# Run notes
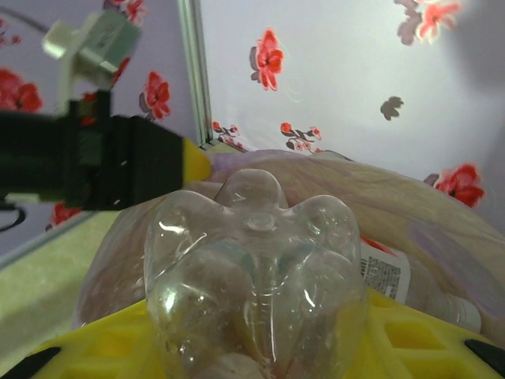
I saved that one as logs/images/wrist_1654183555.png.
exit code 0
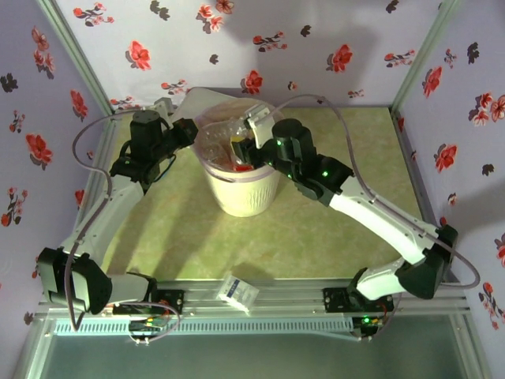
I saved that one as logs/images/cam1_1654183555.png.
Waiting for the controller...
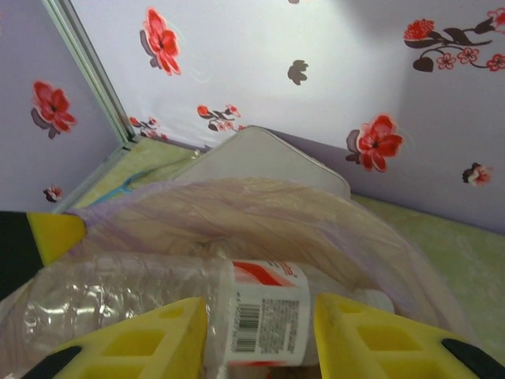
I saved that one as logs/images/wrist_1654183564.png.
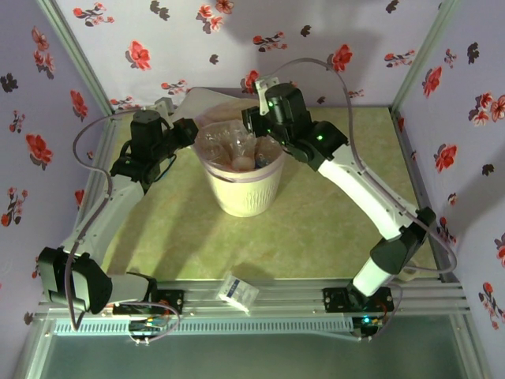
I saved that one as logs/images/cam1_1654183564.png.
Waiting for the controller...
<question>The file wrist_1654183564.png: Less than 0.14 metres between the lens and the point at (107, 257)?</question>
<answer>No.</answer>
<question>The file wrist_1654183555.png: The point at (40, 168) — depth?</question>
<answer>About 0.172 metres.</answer>
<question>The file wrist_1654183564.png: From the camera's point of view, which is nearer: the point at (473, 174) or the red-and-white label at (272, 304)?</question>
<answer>The red-and-white label at (272, 304).</answer>
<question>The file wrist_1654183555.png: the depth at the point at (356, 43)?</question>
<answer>About 0.495 metres.</answer>
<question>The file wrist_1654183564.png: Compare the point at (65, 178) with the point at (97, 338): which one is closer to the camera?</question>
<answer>The point at (97, 338).</answer>
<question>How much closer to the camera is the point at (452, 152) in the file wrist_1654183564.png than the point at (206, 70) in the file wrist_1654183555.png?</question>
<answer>0.301 metres.</answer>
